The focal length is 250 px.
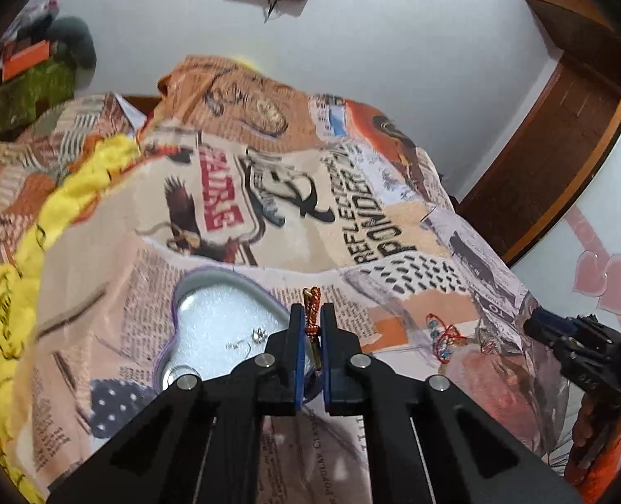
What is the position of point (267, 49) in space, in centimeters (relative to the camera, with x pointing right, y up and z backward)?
(-22.5, 104.0, -97.5)

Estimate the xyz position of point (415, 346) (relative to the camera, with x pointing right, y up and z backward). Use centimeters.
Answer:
(8.0, -7.3, -17.3)

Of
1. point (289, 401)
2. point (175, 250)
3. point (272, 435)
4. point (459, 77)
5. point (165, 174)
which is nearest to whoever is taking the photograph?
point (289, 401)

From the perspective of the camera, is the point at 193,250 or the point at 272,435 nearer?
the point at 272,435

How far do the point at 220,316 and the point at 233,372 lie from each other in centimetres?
8.7

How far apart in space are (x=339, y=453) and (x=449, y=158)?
214.2cm

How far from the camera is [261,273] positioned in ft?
0.71

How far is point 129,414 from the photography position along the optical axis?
10.1 centimetres

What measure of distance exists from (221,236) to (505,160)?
2.27 m

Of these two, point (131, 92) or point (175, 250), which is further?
point (131, 92)

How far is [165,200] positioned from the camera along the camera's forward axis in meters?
0.20

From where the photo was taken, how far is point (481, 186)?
1798mm

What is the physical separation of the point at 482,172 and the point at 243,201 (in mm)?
2303

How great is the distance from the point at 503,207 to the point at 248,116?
6.541ft

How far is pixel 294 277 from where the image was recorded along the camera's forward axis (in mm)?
227

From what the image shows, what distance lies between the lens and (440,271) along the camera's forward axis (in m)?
0.25

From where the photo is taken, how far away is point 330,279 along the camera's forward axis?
23.3cm

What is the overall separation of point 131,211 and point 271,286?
0.463 feet

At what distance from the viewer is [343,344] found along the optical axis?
92mm

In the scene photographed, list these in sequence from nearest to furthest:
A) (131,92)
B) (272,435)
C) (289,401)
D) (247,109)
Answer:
(289,401) → (272,435) → (247,109) → (131,92)

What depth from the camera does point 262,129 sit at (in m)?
0.48

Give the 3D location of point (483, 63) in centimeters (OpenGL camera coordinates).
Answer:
(117.2, 128.4, -103.8)

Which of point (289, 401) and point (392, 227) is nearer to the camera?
point (289, 401)
